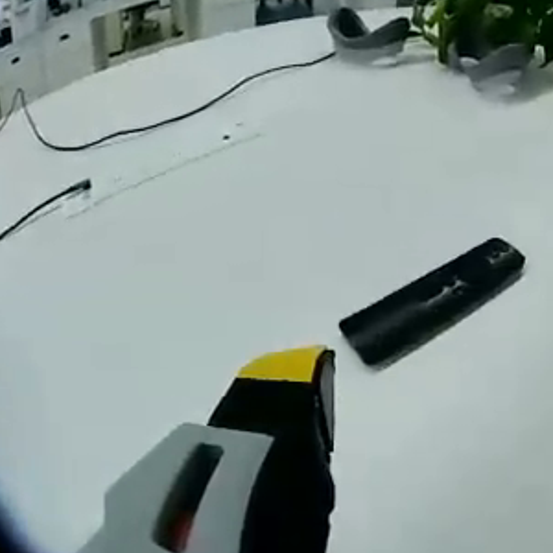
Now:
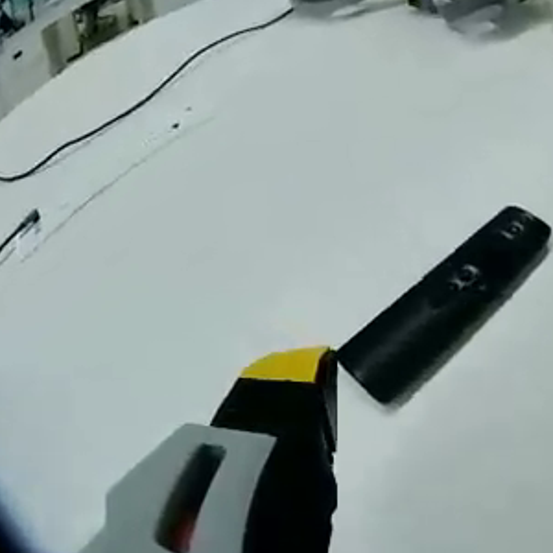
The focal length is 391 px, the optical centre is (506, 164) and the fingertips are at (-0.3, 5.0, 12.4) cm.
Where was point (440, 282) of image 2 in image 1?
[429, 285]
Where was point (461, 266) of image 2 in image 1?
[448, 276]
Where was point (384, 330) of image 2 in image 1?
[380, 311]
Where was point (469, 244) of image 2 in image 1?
[457, 261]
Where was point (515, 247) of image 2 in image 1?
[494, 268]
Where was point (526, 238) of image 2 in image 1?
[504, 263]
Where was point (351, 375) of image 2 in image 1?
[347, 340]
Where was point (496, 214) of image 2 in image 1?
[483, 242]
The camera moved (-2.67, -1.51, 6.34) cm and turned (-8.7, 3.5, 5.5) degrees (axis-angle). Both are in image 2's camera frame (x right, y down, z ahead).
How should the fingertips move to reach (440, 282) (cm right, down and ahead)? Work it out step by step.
In image 1: (429, 285)
Lens distortion: small
Corrected for the turn = (429, 285) rotated by (8.7, -3.5, -5.5) degrees = (416, 231)
Disparity in y = 231 - 282 = -51 px
Pixels from centre = 231 - 164 = 67 px
Depth = (focal length * move down - pixels from centre * move ahead) / disparity = (391 * (-1.51) - 67 * 6.34) / (-51) = (-590.41 - 424.78) / (-51) = -1015.19 / (-51) = 19.9 cm
Right of the camera ~ -3.5 cm
Down from the camera ~ 6.3 cm
Offset = (right, down, depth) - fingertips = (-3.5, 6.3, 19.9) - (-0.3, 5.0, 12.4) = (-3.2, 1.3, 7.5) cm
Between the fingers? no
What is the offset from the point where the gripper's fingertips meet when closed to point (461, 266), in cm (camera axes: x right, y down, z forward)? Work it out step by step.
In image 1: (448, 276)
Lens distortion: small
Corrected for the turn = (448, 276) rotated by (8.7, -3.5, -5.5) degrees = (434, 221)
Disparity in y = 221 - 266 = -45 px
Pixels from centre = 221 - 164 = 57 px
Depth = (focal length * move down - pixels from centre * move ahead) / disparity = (391 * (-1.51) - 57 * 6.34) / (-45) = (-590.41 - 361.38) / (-45) = -951.79 / (-45) = 21.2 cm
Right of the camera ~ -2.5 cm
Down from the camera ~ 5.7 cm
Offset = (right, down, depth) - fingertips = (-2.5, 5.7, 21.2) - (-0.3, 5.0, 12.4) = (-2.2, 0.7, 8.8) cm
Between the fingers? no
